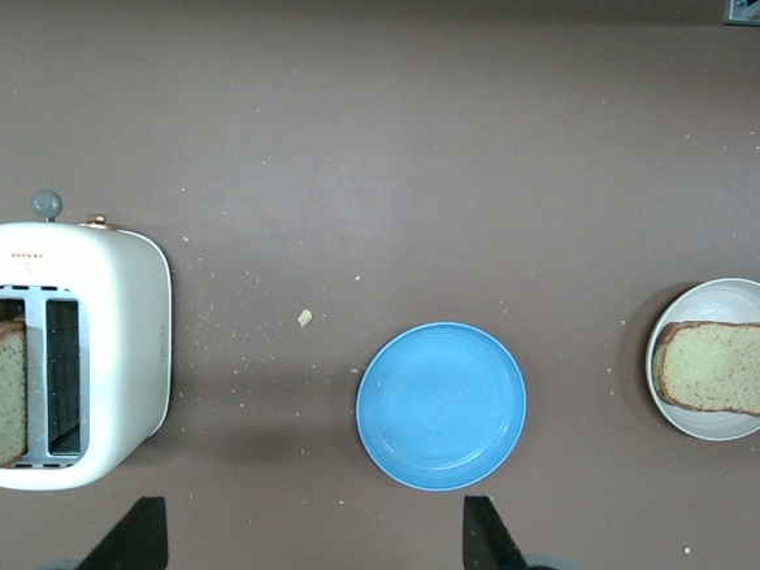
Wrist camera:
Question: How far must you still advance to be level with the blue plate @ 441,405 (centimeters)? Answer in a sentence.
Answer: Along the gripper's pointing direction, the blue plate @ 441,405 lies ahead of the fingertips by 42.3 cm.

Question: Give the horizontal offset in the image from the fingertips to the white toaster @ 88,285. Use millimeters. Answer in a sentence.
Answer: Relative to the jaws, the side-to-side position of the white toaster @ 88,285 is 196 mm to the left.

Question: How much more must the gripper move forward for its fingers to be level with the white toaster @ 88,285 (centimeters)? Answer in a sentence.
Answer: Looking down the gripper's axis, the fingertips are behind the white toaster @ 88,285 by 23.9 cm.

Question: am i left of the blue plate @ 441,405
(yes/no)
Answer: yes

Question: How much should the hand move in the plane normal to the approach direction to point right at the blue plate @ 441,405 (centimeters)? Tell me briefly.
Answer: Go 11.8 cm to the right and 7.9 cm down.

